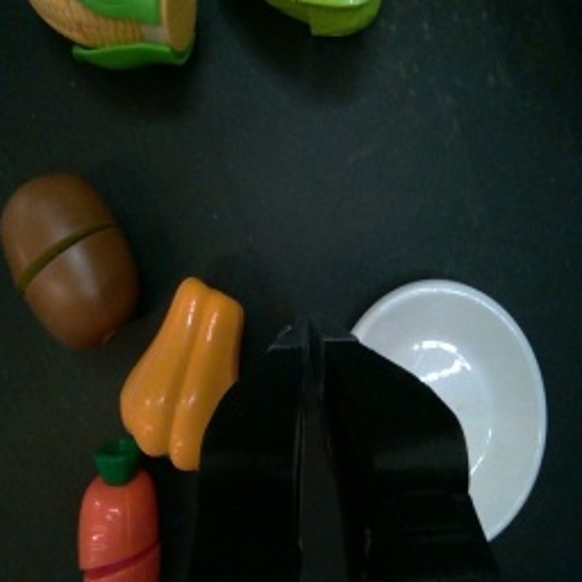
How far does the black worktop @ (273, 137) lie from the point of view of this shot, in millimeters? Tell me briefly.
The depth of the black worktop @ (273, 137) is 174 millimeters.
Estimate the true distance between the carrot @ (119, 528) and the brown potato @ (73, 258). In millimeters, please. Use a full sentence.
The brown potato @ (73, 258) lies at a distance from the carrot @ (119, 528) of about 90 millimeters.
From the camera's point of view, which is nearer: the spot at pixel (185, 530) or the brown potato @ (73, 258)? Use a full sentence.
The spot at pixel (185, 530) and the brown potato @ (73, 258) differ in depth, and the closer of them is the brown potato @ (73, 258).
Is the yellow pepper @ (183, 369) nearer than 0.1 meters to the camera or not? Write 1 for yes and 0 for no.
0
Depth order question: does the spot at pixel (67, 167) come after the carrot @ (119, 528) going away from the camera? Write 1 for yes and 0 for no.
1
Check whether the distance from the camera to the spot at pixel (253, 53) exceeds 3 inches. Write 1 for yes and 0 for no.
1
